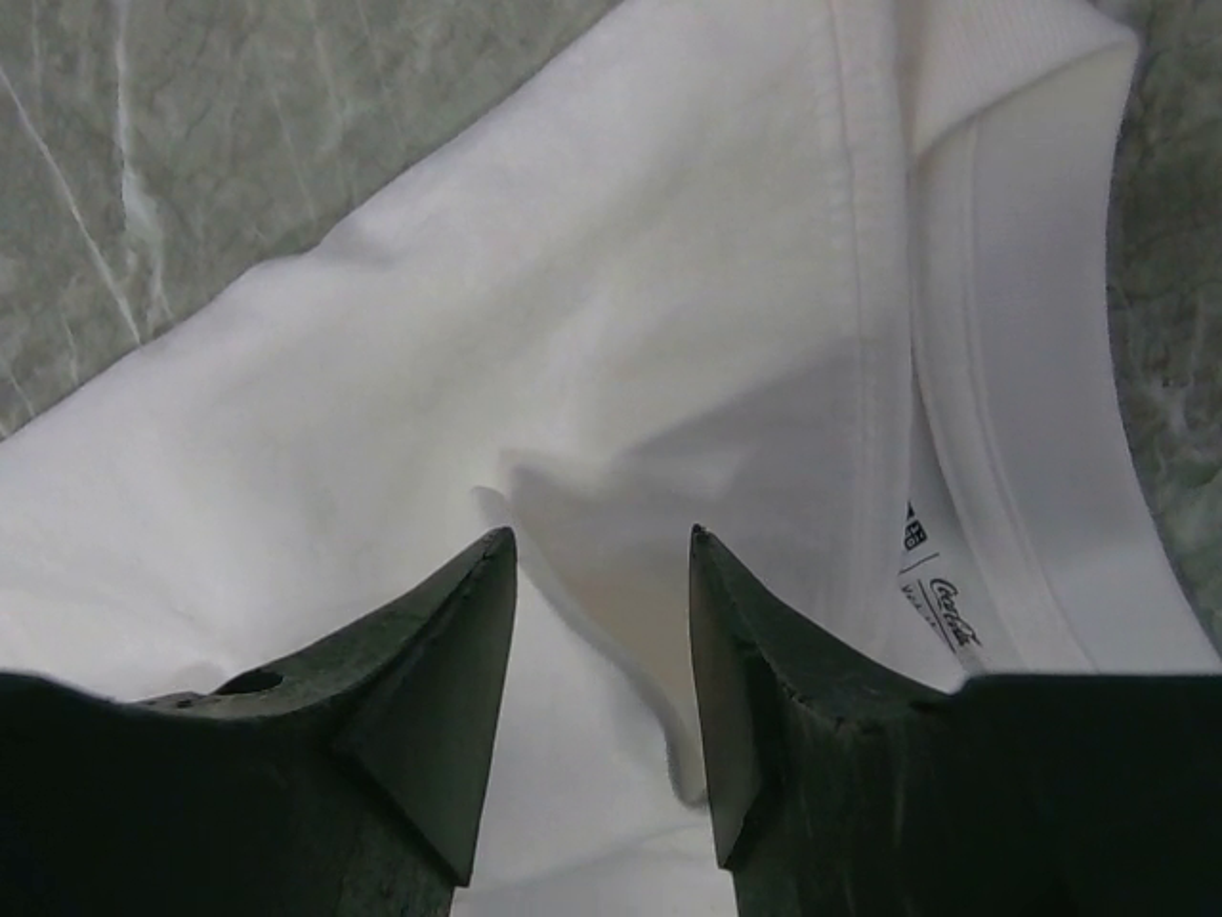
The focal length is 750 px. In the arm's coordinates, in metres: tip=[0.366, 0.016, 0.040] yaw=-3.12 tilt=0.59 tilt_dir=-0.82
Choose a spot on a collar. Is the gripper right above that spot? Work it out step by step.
Collar: pixel (1012, 383)
Where the gripper would land: (643, 499)
Error right in the picture ≈ 0.068 m
Error up in the picture ≈ 0.035 m
Picture right, in the arm's axes = (cos(yaw), sin(yaw)) = (cos(-3.12), sin(-3.12)) = (-1.000, -0.022)
Picture up, in the arm's axes = (-sin(yaw), cos(yaw)) = (0.022, -1.000)
Move = error right * picture right + error up * picture up = 0.068 * (-1.000, -0.022) + 0.035 * (0.022, -1.000) = (-0.067, -0.036) m
Goal = tip + move = (0.366, 0.016) + (-0.067, -0.036) = (0.299, -0.020) m
Distance to move = sqrt((-0.067)^2 + (-0.036)^2) = 0.076 m
Lined up (within 0.02 m)? 0.076 >= 0.02, so no
